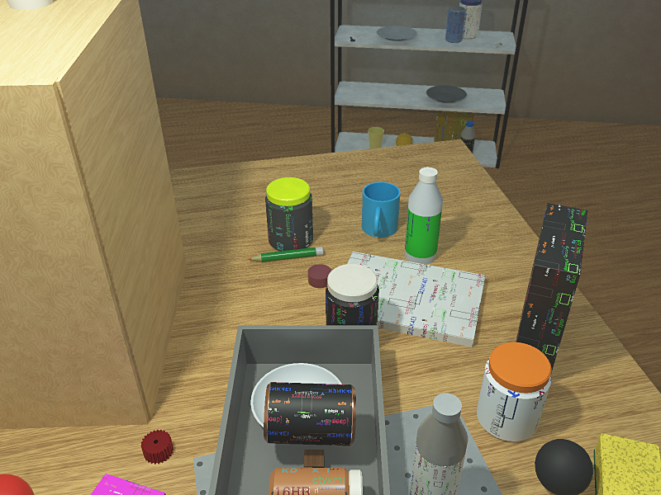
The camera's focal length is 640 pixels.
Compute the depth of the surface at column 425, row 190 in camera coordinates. Estimated at 107.3 centimeters.
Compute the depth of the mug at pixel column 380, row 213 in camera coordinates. Estimated at 116.7 centimeters.
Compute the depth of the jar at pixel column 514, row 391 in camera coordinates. Estimated at 79.7 centimeters.
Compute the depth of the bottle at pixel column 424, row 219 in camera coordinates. Estimated at 109.2 centimeters.
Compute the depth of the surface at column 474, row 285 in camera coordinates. Estimated at 107.9 centimeters.
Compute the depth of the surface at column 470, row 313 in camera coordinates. Estimated at 102.4 centimeters.
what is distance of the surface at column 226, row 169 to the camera Roughly 142.6 centimeters from the viewpoint.
